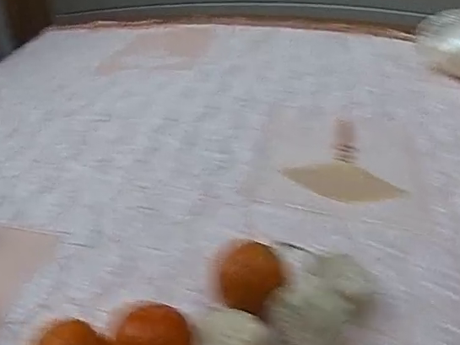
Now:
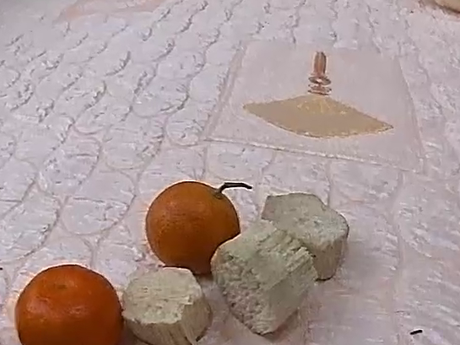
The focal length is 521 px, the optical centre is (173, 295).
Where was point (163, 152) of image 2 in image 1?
[210, 208]
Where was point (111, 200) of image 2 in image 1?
[170, 249]
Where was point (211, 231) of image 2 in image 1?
[267, 282]
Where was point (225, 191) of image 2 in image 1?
[275, 249]
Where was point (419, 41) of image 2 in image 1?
[429, 110]
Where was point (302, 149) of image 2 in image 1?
[332, 211]
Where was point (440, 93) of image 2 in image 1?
[447, 161]
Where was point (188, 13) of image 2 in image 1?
[222, 75]
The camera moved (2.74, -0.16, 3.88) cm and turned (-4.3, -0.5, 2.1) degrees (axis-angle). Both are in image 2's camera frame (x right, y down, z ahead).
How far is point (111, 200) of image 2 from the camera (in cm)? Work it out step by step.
In image 1: (170, 249)
Lens distortion: small
Without the rotation = (170, 249) rotated by (4.3, 0.5, -2.1) degrees = (172, 209)
Disparity in x = 172 − 111 = 61 px
Pixels from centre = 172 − 173 = -1 px
Depth = (focal length × move right − pixels from centre × move ahead) ÷ disparity = (521 × 2.74 − (-1) × 3.88) ÷ 61 = (1427.54 − (-3.88)) ÷ 61 = 1431.42 ÷ 61 = 23.5 cm
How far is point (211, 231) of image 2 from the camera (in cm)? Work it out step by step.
In image 1: (267, 282)
Lens distortion: small
Without the rotation = (267, 282) rotated by (4.3, 0.5, -2.1) degrees = (271, 239)
Disparity in x = 271 − 211 = 60 px
Pixels from centre = 271 − 173 = 98 px
Depth = (focal length × move right − pixels from centre × move ahead) ÷ disparity = (521 × 2.74 − 98 × 3.88) ÷ 60 = (1427.54 − 380.24) ÷ 60 = 1047.3 ÷ 60 = 17.5 cm
